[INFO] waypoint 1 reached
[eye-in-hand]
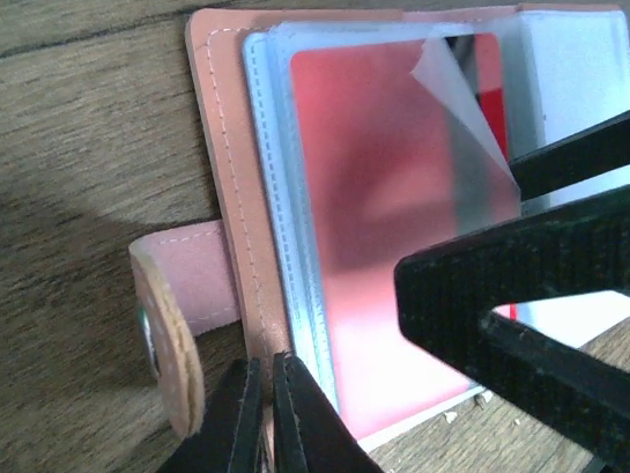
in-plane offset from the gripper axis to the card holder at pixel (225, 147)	Left 1cm and up 5cm.
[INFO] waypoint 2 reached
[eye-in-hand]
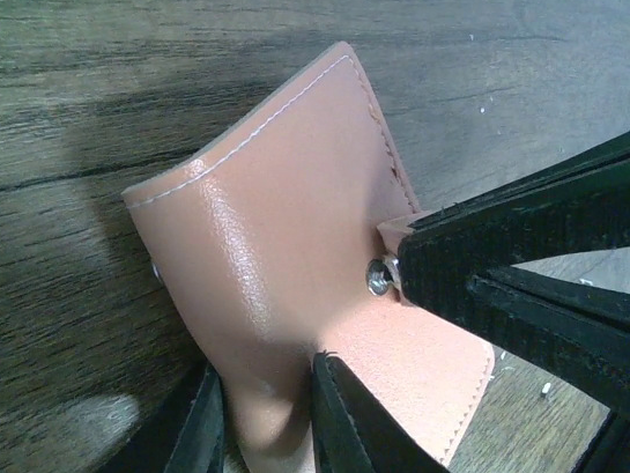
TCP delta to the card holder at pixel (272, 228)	Right 0cm, up 3cm and forward 1cm.
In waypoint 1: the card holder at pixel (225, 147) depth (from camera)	9cm.
